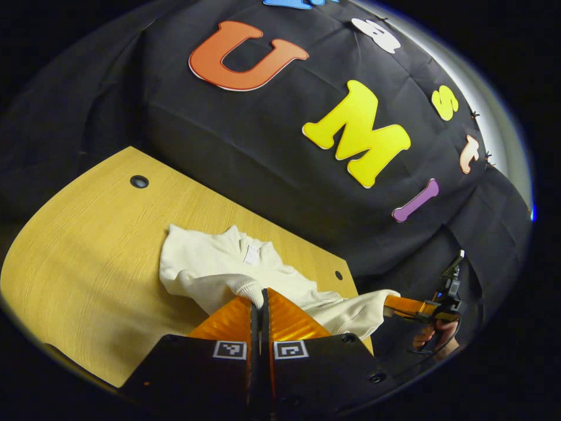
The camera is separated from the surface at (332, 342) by 58 mm.
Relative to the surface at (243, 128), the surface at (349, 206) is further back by 162 mm.
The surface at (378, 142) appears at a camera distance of 395 mm.
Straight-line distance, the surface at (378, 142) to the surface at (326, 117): 152 mm.
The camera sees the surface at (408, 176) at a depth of 457 mm.
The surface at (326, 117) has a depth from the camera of 360 mm.
